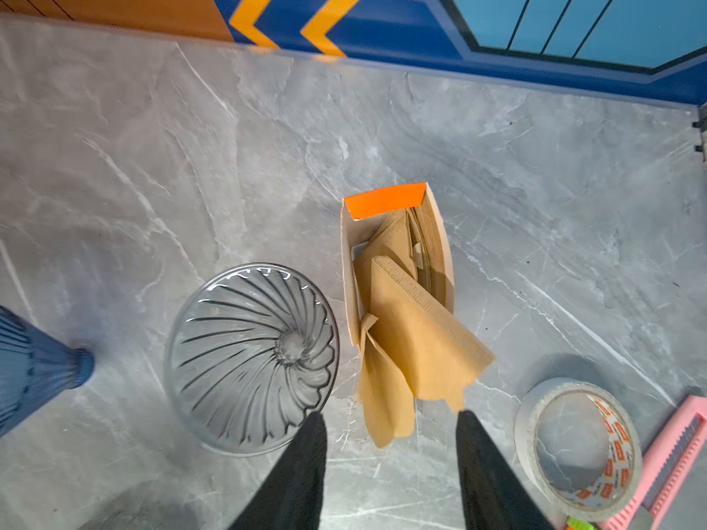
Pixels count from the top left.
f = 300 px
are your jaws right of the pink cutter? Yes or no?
no
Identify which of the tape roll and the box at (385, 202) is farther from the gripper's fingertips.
the tape roll
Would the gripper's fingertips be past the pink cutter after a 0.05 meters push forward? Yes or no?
no
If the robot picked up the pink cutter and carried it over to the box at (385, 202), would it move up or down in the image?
up
